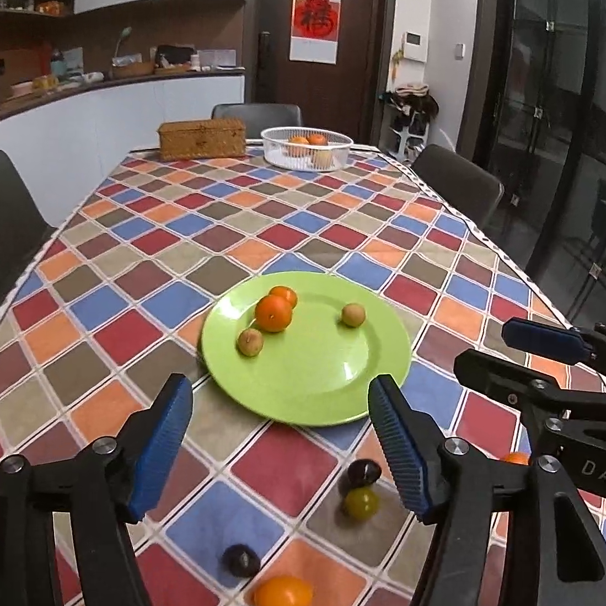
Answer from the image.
Question: Suppose a robot drags the brown woven box at pixel [190, 138] a little to the right. Relative to the image, is that away from the centre or toward the centre?
Answer: toward the centre

Question: If the orange fruit at pixel [273, 312] and the green plate at pixel [310, 375] were each packed in a box cut exactly to size, which box would the green plate at pixel [310, 375] go into, the bigger box or the smaller box?
Answer: the bigger box

Question: Which word should go in the gap of 'in real life, the green plate at pixel [310, 375] is ___ than the orange fruit at pixel [273, 312]', bigger or smaller?
Answer: bigger

